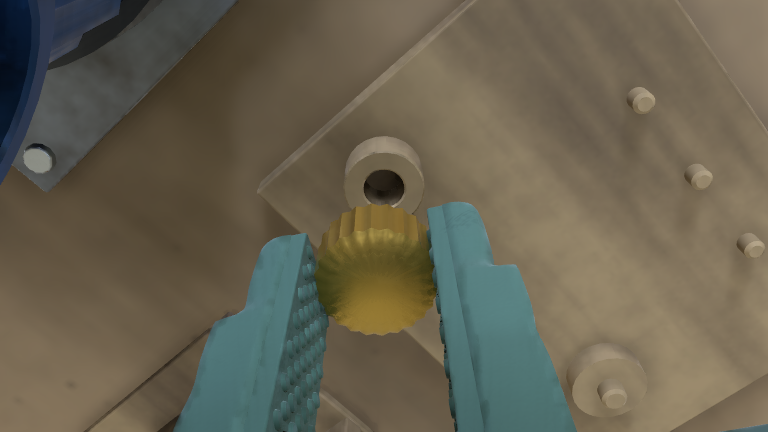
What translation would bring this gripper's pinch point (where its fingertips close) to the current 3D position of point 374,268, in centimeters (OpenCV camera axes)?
(0.0, 0.1, -1.2)

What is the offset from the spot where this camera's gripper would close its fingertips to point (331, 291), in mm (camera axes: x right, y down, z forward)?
(-9, 6, -9)

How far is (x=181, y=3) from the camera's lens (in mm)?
178

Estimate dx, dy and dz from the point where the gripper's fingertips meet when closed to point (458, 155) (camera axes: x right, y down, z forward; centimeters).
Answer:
(2.3, -2.6, 4.5)

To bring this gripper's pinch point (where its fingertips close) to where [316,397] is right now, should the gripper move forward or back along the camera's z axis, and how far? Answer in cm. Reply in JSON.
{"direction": "back", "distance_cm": 2.7}

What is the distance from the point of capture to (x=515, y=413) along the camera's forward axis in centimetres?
8.6

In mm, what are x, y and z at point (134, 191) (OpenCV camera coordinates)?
(-75, -7, 210)

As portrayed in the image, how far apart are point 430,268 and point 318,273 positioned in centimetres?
2.3

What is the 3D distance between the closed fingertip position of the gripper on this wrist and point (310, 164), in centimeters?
5.5

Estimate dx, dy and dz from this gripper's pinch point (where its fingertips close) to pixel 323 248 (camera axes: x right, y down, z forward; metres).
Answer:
(-0.011, -0.003, -0.008)

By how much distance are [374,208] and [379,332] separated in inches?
1.04

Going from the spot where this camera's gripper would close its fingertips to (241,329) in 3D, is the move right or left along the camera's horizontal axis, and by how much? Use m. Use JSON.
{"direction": "left", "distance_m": 0.022}

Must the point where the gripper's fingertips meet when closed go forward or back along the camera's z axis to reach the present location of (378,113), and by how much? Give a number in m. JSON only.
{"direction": "forward", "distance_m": 0.039}

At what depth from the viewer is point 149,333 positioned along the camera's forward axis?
0.23m

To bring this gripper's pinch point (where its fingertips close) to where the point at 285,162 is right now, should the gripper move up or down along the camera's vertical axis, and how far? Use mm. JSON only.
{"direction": "up", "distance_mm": 25}

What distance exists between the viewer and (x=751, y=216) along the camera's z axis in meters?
0.21

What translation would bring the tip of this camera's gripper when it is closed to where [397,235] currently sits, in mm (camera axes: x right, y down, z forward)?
(4, -6, -14)

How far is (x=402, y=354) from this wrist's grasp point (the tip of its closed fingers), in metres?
0.09

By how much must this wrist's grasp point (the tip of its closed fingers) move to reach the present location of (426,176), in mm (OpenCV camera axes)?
(14, -21, 48)
